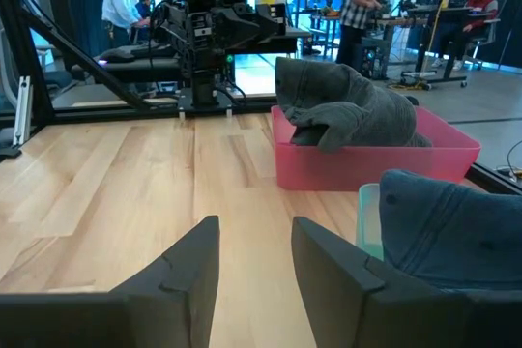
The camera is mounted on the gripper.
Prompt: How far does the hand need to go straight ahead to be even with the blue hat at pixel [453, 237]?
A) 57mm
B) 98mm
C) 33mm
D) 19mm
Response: B)

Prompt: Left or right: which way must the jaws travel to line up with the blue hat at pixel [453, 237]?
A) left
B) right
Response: B)

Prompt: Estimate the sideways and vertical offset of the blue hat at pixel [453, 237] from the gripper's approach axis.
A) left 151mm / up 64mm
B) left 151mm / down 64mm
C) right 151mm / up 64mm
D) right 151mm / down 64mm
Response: D)

